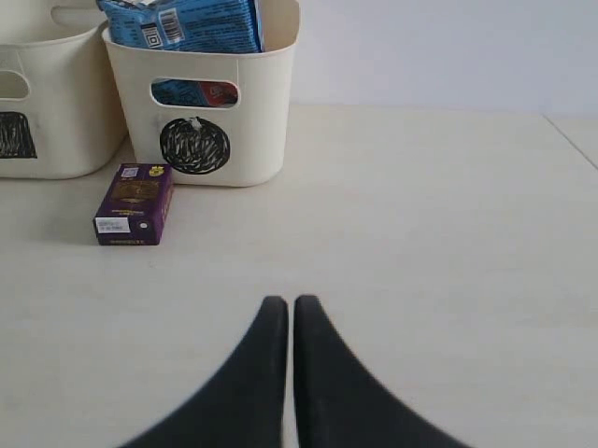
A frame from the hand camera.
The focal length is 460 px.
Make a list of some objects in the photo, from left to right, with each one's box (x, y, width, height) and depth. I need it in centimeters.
white plastic bin: [0, 0, 126, 178]; 43.3 cm
purple box: [93, 163, 81, 82]; 39.1 cm
blue snack bag: [98, 0, 165, 106]; 42.1 cm
white plastic bin: [103, 0, 197, 187]; 44.1 cm

